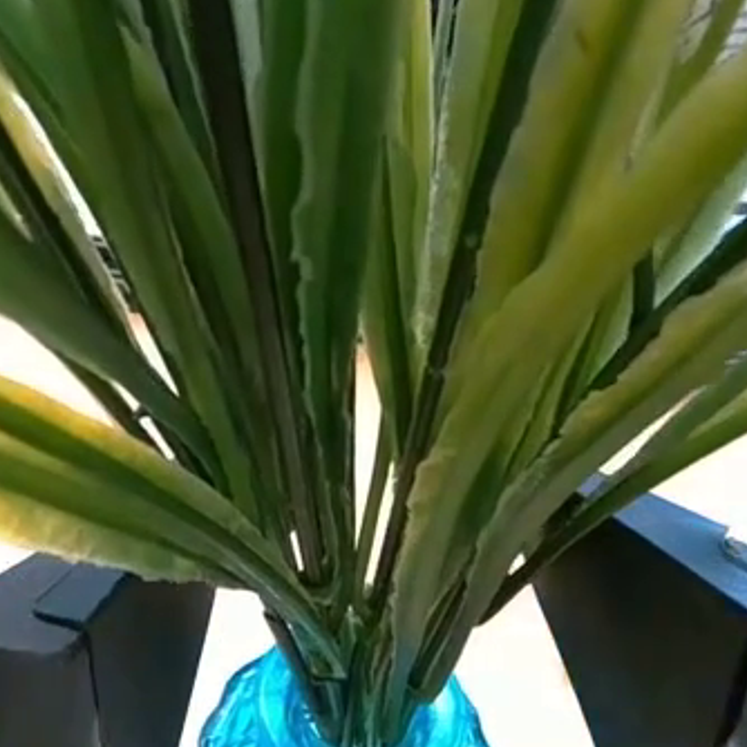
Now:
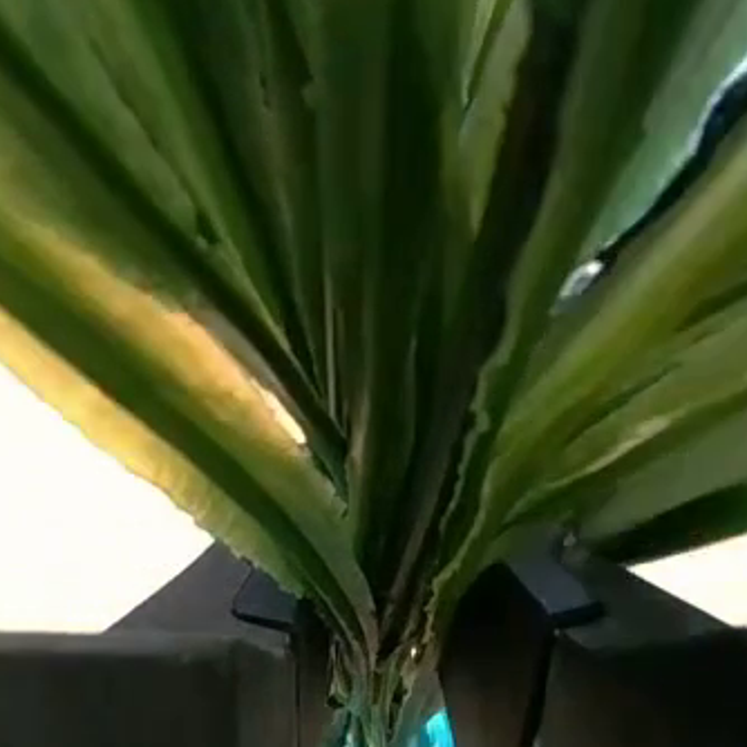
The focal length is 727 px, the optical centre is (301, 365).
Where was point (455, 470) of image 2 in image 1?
moved
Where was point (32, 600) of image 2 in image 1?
hidden
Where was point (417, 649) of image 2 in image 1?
moved
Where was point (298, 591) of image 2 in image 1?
on the gripper
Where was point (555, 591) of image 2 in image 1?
on the gripper
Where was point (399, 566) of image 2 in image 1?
moved
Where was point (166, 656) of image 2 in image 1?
on the gripper
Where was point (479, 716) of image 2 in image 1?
on the gripper
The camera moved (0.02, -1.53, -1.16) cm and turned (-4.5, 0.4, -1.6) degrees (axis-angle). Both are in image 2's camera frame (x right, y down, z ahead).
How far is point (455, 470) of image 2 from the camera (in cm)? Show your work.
In image 1: it moved, so can't triangulate
Depth: about 7.4 cm
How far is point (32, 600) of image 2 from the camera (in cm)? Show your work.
In image 1: hidden, so can't triangulate
Depth: about 29.3 cm
